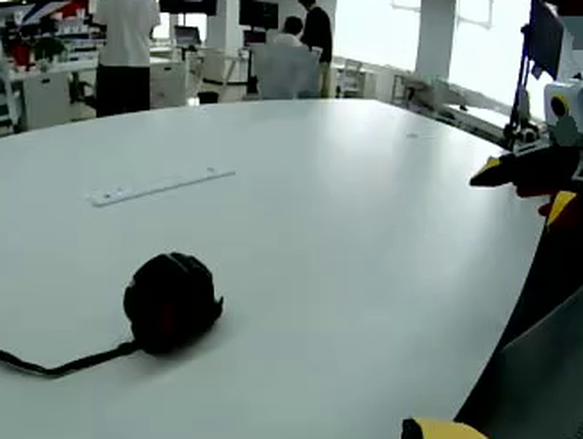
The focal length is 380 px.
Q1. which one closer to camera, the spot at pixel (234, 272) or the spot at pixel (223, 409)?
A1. The spot at pixel (223, 409).

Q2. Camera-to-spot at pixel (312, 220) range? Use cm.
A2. About 62 cm.

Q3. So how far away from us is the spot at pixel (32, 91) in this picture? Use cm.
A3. About 257 cm.

